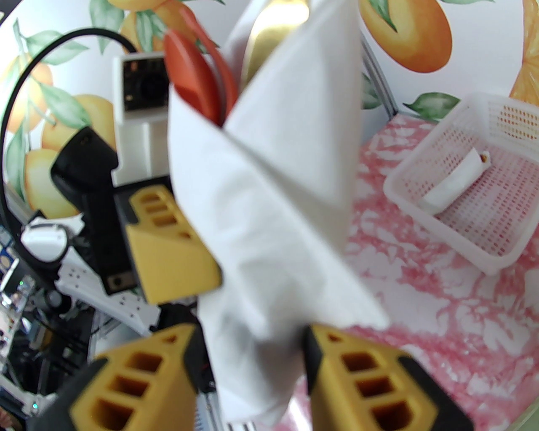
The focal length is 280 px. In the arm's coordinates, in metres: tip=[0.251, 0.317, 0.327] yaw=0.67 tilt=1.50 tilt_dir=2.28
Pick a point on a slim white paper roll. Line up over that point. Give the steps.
Slim white paper roll: at (435, 202)
Going straight down, the gripper lands at: (259, 343)
Gap right in the image: about 0.193 m
Gap up in the image: about 0.291 m
Image right, in the arm's axes = (cos(yaw), sin(yaw)) = (cos(0.67), sin(0.67)) = (0.784, 0.621)
Image up, in the arm's axes = (-sin(yaw), cos(yaw)) = (-0.621, 0.784)
Move = gap right * image right + gap up * image up = 0.193 * (0.784, 0.621) + 0.291 * (-0.621, 0.784) = (-0.029, 0.348) m
New position = tip + move = (0.251, 0.317) + (-0.029, 0.348) = (0.222, 0.665) m
Distance to move = sqrt((-0.029)^2 + 0.348^2) = 0.349 m
Lined up before the move (within 0.02 m)? 0.349 >= 0.02, so no
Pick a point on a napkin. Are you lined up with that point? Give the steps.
Napkin: at (262, 186)
Going straight down, the gripper lands at: (259, 343)
Gap right in the image: about 0.031 m
Gap up in the image: about 0.013 m
Image right, in the arm's axes = (cos(yaw), sin(yaw)) = (cos(0.67), sin(0.67)) = (0.784, 0.621)
Image up, in the arm's axes = (-sin(yaw), cos(yaw)) = (-0.621, 0.784)
Move = gap right * image right + gap up * image up = 0.031 * (0.784, 0.621) + 0.013 * (-0.621, 0.784) = (0.016, 0.029) m
New position = tip + move = (0.251, 0.317) + (0.016, 0.029) = (0.267, 0.346) m
Distance to move = sqrt(0.016^2 + 0.029^2) = 0.033 m
Lined up (within 0.02 m)? 0.033 >= 0.02, so no
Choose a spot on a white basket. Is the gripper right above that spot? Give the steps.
White basket: at (489, 225)
Going straight down, the gripper lands at: (259, 343)
Gap right in the image: about 0.260 m
Gap up in the image: about 0.205 m
Image right, in the arm's axes = (cos(yaw), sin(yaw)) = (cos(0.67), sin(0.67)) = (0.784, 0.621)
Image up, in the arm's axes = (-sin(yaw), cos(yaw)) = (-0.621, 0.784)
Move = gap right * image right + gap up * image up = 0.260 * (0.784, 0.621) + 0.205 * (-0.621, 0.784) = (0.077, 0.322) m
New position = tip + move = (0.251, 0.317) + (0.077, 0.322) = (0.328, 0.639) m
Distance to move = sqrt(0.077^2 + 0.322^2) = 0.331 m
Lined up (within 0.02 m)? 0.331 >= 0.02, so no
